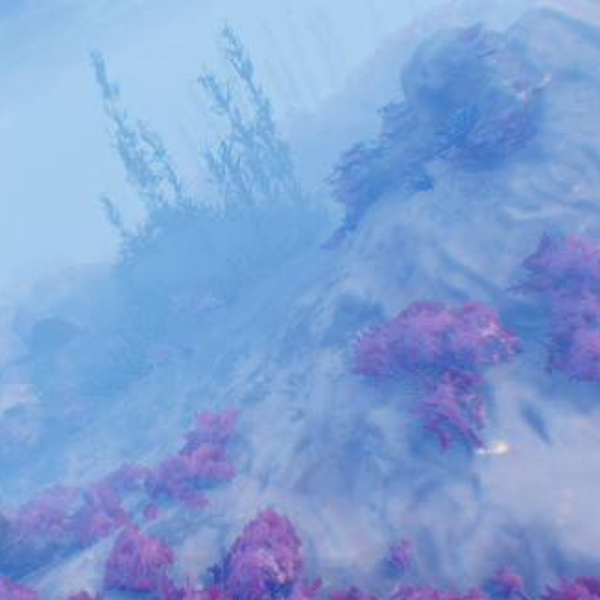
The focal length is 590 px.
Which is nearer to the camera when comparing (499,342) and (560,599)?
(560,599)

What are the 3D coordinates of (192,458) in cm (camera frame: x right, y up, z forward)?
(-221, -327, 1151)

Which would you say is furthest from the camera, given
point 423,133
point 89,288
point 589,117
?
point 89,288

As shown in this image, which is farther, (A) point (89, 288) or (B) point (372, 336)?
(A) point (89, 288)

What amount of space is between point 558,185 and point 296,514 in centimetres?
772

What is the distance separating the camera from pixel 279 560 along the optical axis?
327 inches

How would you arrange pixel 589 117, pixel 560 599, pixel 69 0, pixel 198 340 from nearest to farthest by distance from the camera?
pixel 560 599
pixel 589 117
pixel 198 340
pixel 69 0

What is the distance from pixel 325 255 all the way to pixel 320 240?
2.53 metres

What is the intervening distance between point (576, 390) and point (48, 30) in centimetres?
3383

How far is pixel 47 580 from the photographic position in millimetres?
9242

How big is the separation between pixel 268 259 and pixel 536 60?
34.6 ft

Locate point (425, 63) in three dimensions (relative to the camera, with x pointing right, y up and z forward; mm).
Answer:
(2700, 5204, 14609)

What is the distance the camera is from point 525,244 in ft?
38.1

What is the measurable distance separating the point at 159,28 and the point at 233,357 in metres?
48.2

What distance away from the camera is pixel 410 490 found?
9.08 metres

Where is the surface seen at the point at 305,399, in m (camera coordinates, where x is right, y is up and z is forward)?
(0.05, -2.08, 11.85)

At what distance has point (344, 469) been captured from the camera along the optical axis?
32.6ft

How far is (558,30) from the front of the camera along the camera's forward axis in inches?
540

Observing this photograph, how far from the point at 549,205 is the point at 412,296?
2.85 metres

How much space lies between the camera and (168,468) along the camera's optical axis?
11438 millimetres

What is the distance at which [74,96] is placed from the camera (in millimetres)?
71169

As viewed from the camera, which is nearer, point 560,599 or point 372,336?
point 560,599

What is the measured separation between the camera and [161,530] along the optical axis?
984 centimetres
